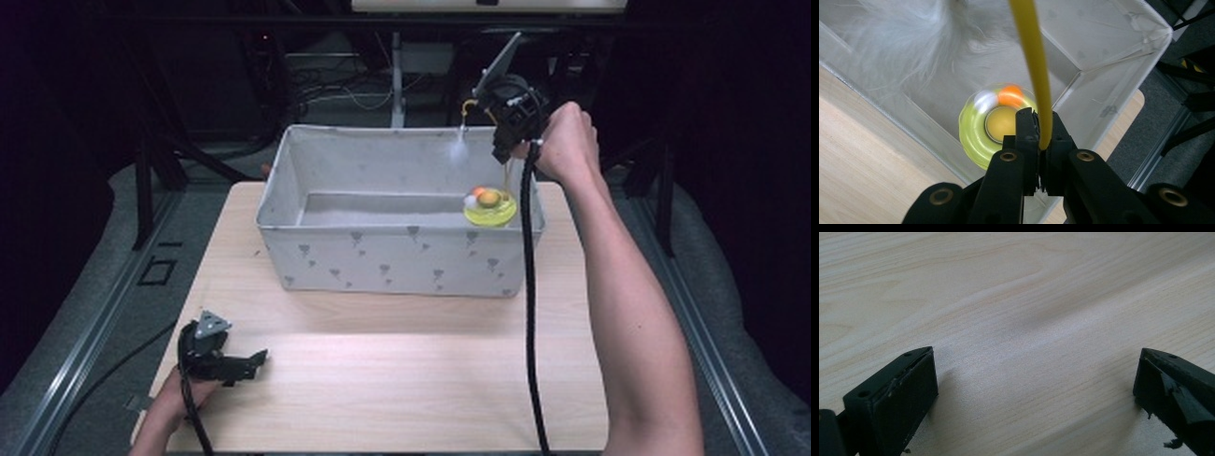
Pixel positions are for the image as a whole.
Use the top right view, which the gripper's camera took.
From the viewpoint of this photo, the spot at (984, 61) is 387mm away.
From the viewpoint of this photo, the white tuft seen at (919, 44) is 367mm away.
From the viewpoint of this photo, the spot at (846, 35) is 348mm away.
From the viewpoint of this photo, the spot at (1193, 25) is 1255mm away.
